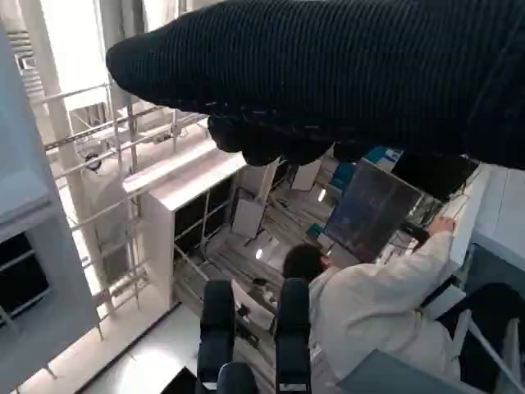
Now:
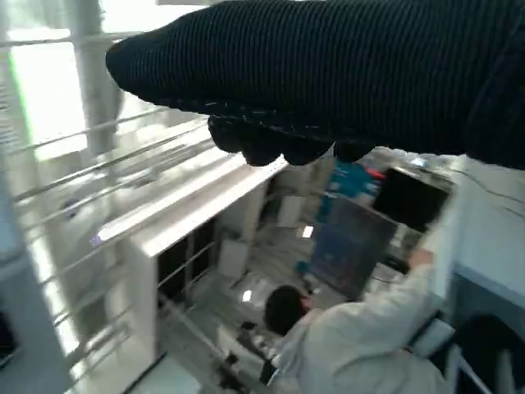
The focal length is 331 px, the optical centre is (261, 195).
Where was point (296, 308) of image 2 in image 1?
[316, 264]
